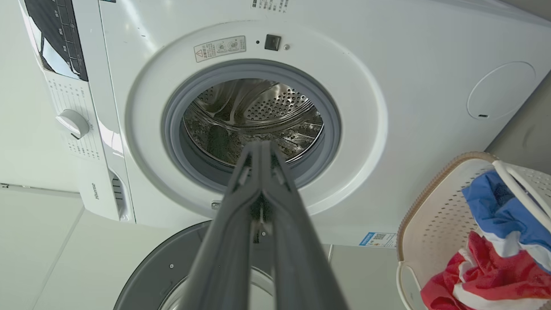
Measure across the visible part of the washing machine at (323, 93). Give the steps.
Actual size ~ 79.7 cm
Endpoints: (35, 65), (514, 112)
Apparent size = sqrt((514 - 35)**2 + (112 - 65)**2) = 481 px
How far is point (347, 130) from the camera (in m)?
0.524
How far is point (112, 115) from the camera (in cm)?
48.9
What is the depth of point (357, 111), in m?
0.496
